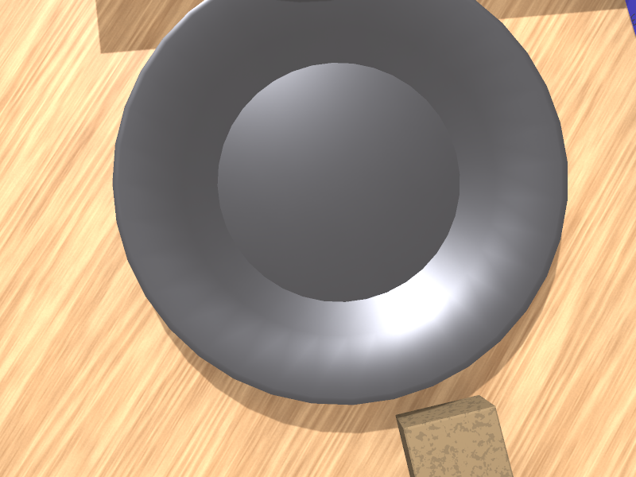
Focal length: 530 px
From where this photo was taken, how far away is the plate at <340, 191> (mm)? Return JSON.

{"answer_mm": 275}

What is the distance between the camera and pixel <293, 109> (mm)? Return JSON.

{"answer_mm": 279}

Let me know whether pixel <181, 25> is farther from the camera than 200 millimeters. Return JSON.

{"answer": true}

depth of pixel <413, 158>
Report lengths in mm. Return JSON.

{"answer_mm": 277}

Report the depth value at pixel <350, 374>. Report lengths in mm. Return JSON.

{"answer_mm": 253}

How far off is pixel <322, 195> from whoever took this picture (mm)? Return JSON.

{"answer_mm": 275}

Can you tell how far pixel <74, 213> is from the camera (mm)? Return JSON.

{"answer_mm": 278}

